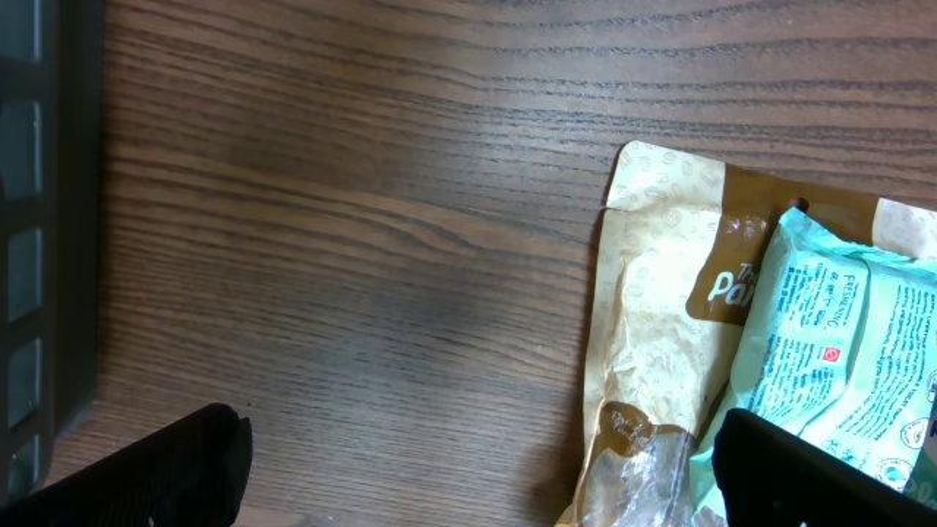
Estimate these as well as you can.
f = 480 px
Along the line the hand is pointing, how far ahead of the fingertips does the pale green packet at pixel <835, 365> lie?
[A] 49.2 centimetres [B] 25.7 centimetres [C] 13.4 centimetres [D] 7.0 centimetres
[D]
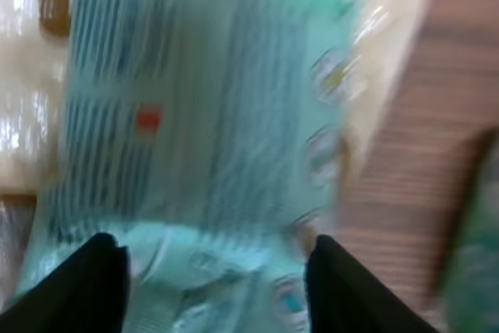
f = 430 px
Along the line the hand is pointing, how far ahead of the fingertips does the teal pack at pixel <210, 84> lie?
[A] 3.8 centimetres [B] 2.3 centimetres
[A]
